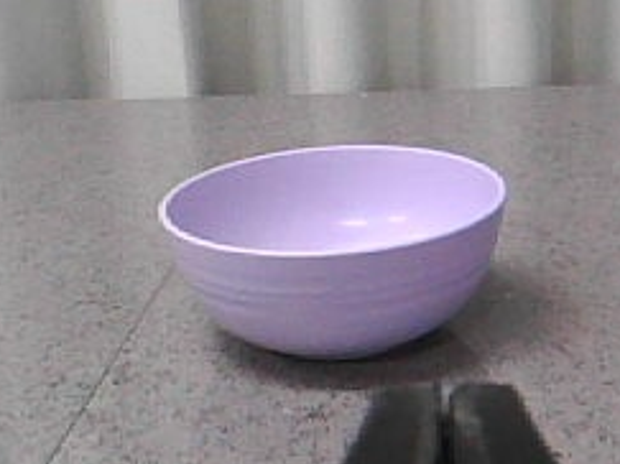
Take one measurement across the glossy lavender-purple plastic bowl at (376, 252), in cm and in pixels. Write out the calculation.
True size ≈ 11.1 cm
Edge pixels: (177, 252), (491, 252)
Size in the image = 491 − 177 = 314 px
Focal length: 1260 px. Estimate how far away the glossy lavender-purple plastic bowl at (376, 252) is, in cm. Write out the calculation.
Depth = focal length × true size / size in the image = 1260 × 11.1 / 314 = 44.5 cm
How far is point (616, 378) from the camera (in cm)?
45.2
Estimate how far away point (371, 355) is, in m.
0.472
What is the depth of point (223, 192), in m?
0.521
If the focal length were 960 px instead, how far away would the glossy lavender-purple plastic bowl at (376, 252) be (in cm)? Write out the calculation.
Depth = focal length × true size / size in the image = 960 × 11.1 / 314 = 33.9 cm
